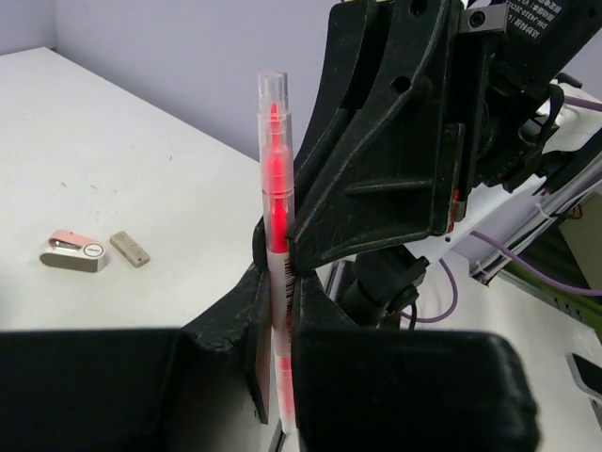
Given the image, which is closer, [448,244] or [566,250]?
[448,244]

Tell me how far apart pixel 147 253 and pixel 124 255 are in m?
0.027

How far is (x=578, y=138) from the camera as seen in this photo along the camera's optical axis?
394 millimetres

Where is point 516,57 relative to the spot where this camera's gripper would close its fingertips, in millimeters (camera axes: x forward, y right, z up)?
(45, 121, 108)

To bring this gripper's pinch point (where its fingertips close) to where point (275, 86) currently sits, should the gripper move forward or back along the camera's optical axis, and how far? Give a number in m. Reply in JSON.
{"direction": "back", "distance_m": 0.053}

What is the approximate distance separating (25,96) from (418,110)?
704 mm

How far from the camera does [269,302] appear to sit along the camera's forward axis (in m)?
0.107

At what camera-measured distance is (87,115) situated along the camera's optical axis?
634 millimetres

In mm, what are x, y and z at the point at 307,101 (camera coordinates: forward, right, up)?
(682, 11, 237)

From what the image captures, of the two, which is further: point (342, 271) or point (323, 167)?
point (342, 271)

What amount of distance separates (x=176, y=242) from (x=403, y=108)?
17.15 inches

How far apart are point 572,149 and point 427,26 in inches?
14.82

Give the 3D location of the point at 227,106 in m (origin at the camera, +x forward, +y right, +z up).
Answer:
(0.730, -0.146, 0.242)

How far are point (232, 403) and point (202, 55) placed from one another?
0.739 m

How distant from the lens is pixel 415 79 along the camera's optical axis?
135 millimetres

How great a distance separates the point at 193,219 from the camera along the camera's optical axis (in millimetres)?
563

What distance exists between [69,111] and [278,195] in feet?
2.202

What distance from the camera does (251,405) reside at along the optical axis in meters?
0.070

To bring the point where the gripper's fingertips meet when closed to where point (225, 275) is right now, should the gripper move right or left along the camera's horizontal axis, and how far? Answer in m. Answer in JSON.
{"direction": "left", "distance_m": 0.099}

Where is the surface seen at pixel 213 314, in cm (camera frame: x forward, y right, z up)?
(8.9, -2.1, -2.1)

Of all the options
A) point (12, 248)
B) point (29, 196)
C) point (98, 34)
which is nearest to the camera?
point (12, 248)

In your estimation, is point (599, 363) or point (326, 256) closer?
point (326, 256)

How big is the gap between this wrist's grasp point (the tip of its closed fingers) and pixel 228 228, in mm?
444

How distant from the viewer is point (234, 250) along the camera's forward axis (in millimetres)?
553

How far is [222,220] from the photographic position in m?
0.586

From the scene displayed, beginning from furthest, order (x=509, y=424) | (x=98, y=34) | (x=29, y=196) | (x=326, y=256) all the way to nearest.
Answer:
1. (x=98, y=34)
2. (x=29, y=196)
3. (x=326, y=256)
4. (x=509, y=424)

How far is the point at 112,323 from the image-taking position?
406 millimetres
